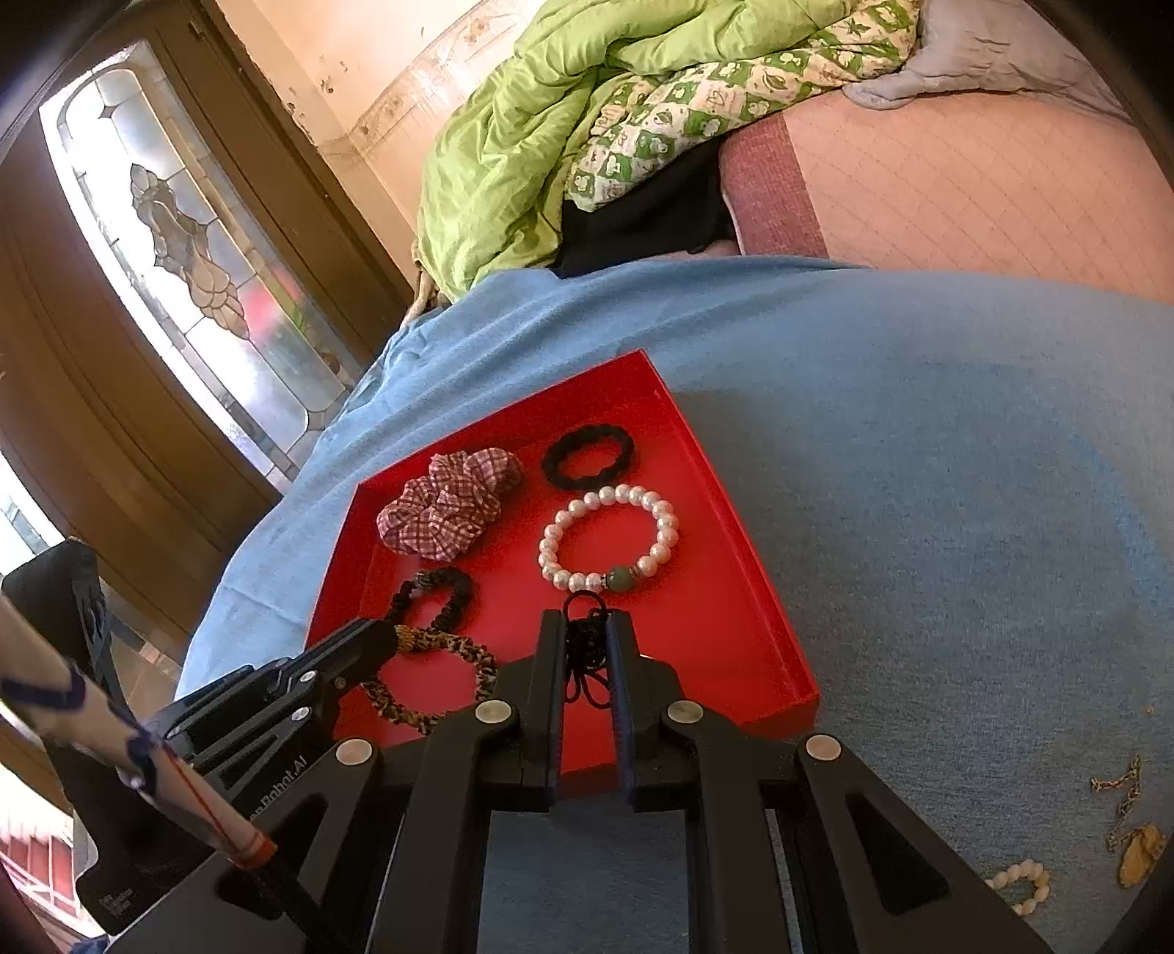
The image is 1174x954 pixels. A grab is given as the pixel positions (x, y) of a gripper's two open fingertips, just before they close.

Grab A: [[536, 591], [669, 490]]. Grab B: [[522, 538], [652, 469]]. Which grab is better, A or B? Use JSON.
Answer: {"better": "A", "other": "slips"}

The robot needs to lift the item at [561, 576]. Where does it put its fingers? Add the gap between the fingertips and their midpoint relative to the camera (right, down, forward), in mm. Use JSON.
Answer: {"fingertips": [[533, 561], [690, 523]], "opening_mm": 82, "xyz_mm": [14, 18, 218]}

